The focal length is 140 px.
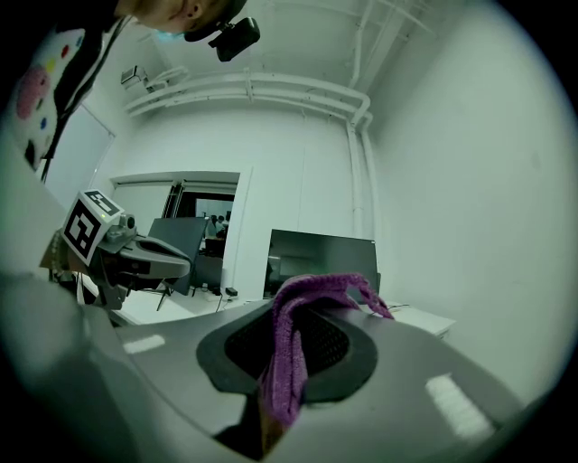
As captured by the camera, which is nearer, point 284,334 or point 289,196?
point 284,334

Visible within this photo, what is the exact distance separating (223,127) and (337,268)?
180.3 cm

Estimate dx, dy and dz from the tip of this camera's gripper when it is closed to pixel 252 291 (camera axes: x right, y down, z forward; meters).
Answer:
(-0.282, 0.434, 0.903)

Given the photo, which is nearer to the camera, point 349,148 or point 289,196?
point 289,196

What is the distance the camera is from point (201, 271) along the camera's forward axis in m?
0.910

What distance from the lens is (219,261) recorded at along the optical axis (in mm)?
937

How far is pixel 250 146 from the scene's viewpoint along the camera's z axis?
1.252 metres

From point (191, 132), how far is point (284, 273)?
6.178ft

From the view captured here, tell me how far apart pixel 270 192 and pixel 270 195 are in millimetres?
35

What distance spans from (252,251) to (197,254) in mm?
545

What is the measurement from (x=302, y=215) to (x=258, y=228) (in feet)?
1.284

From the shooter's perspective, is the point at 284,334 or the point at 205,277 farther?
the point at 205,277

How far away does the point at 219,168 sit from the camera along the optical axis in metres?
1.168

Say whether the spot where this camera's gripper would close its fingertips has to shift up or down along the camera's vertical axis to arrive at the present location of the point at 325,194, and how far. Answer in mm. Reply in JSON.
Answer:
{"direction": "up", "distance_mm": 383}

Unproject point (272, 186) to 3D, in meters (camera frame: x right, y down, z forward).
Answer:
(-0.149, -0.389, 1.190)

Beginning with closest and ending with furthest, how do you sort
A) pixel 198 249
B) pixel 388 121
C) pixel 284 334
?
pixel 284 334, pixel 198 249, pixel 388 121

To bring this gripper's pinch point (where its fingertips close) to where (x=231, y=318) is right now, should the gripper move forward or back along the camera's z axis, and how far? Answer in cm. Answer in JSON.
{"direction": "back", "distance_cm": 4.0}

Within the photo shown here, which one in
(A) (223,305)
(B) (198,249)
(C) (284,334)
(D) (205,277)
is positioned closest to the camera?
(C) (284,334)

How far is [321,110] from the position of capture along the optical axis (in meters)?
1.426

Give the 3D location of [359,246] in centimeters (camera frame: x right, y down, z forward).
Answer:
(41.0, 9.4, 73.6)

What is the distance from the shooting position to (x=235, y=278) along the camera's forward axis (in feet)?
3.329

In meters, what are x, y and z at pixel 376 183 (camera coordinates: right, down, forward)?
(0.906, -0.489, 1.241)

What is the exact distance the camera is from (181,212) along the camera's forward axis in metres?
1.365

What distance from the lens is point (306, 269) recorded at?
26.55 inches

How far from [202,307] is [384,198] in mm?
1705

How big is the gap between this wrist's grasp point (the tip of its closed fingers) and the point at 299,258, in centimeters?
59.5

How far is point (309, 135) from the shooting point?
53.34 inches
